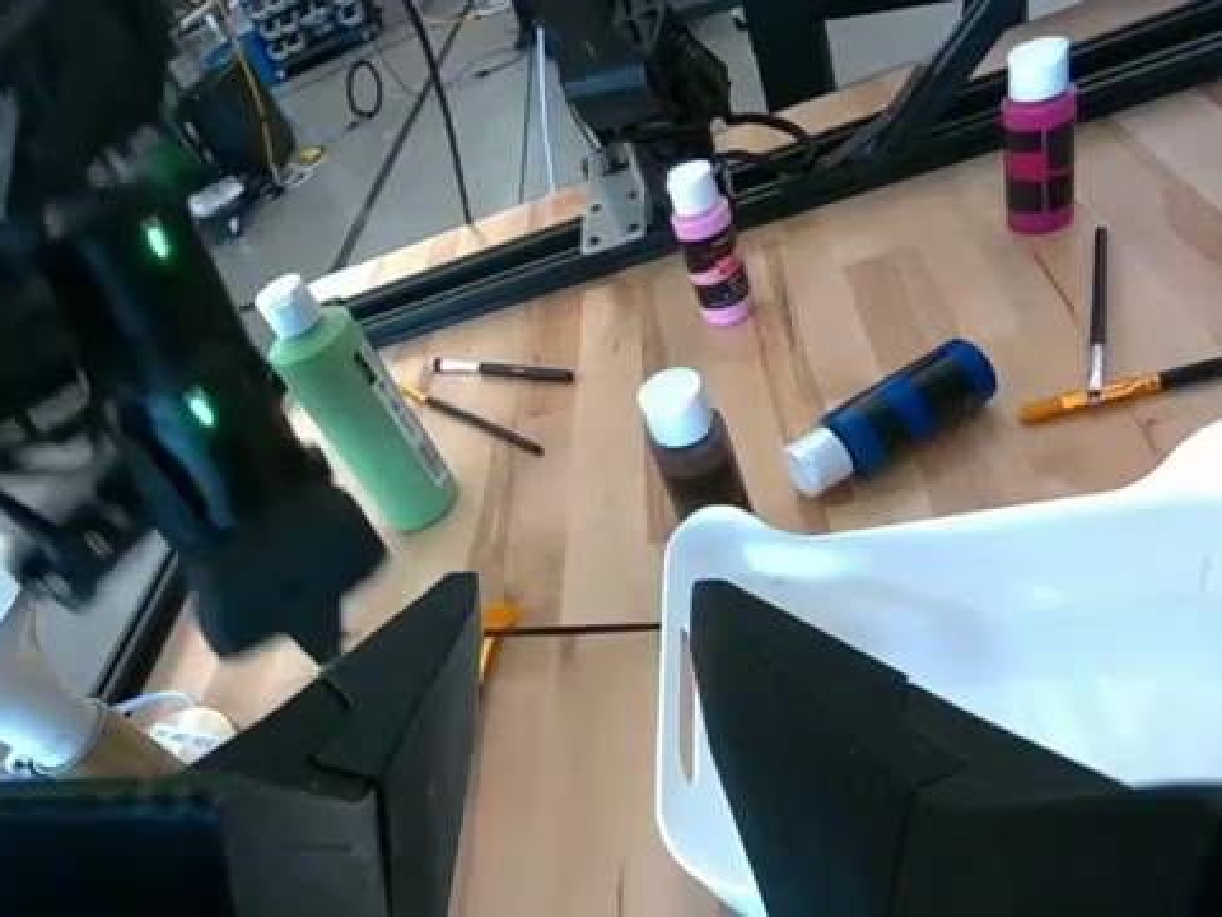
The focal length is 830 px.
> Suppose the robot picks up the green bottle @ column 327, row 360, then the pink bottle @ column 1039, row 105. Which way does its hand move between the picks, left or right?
right
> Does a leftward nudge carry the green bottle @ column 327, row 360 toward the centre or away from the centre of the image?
away from the centre
